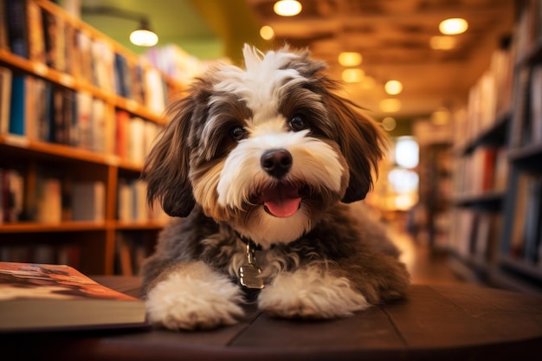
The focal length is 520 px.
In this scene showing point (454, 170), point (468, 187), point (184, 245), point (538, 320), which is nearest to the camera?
point (538, 320)

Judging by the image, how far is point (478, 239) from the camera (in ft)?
17.7

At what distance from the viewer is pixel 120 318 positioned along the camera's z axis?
975mm

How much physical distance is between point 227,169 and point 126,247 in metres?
3.59

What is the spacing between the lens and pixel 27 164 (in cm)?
357

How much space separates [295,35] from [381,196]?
12.3m

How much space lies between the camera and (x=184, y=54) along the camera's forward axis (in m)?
5.75

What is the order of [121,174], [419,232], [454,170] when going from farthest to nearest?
[419,232] > [454,170] > [121,174]

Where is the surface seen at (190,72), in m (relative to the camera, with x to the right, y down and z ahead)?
(-0.89, -1.19, 5.75)

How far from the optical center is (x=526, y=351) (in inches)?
37.4

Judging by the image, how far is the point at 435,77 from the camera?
9805 millimetres

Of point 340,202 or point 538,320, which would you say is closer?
point 538,320

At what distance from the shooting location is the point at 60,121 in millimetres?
3492

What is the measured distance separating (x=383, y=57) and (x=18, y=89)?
5984 mm

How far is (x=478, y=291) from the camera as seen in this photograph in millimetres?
1556

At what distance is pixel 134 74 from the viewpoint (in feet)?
15.3

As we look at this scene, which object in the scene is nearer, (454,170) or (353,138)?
(353,138)

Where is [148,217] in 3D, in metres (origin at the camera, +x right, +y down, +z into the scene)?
(-1.18, 0.36, 5.01)

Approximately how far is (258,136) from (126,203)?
11.3 feet

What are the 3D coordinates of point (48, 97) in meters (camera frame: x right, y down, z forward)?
(-1.43, -0.53, 3.36)

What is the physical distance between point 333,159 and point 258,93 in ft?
0.93

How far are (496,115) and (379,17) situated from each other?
7.07 feet
